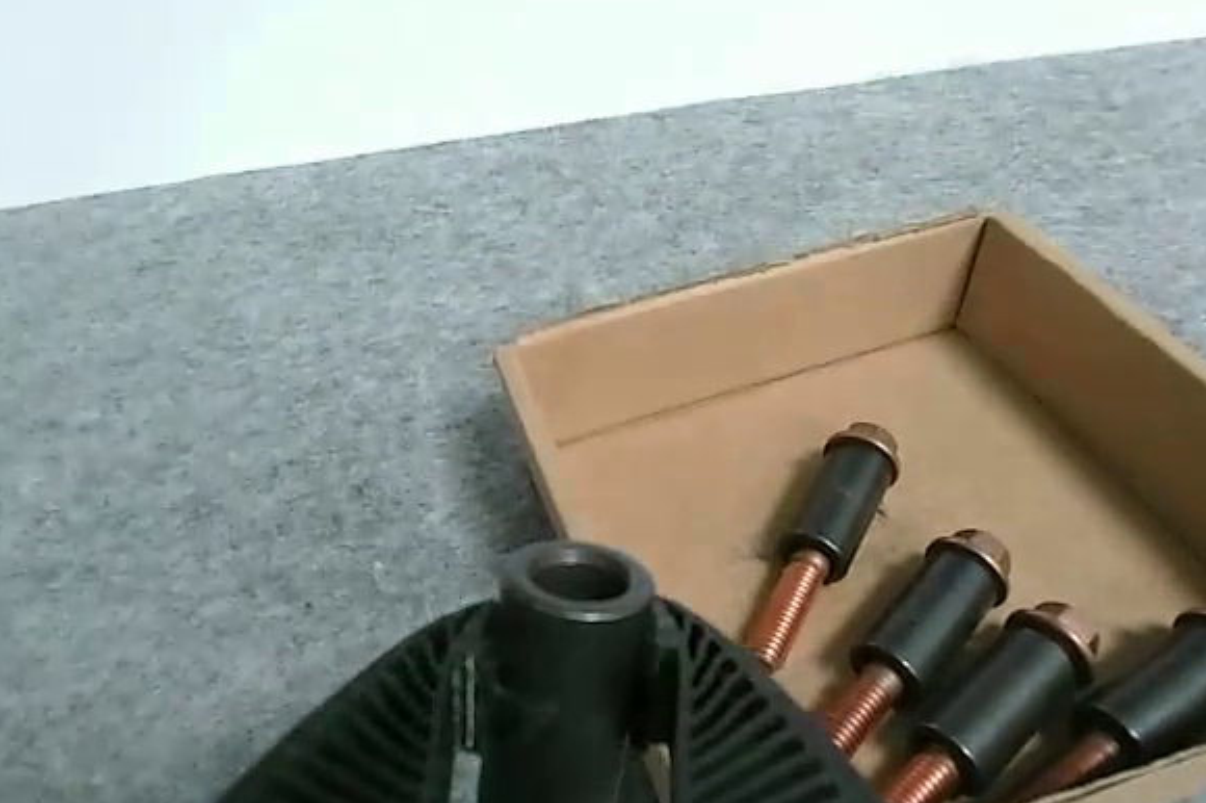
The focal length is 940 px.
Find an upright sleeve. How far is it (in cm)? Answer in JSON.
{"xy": [562, 693], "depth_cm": 11.2}
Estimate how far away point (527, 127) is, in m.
0.425
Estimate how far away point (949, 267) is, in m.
0.281
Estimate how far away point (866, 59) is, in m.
0.429
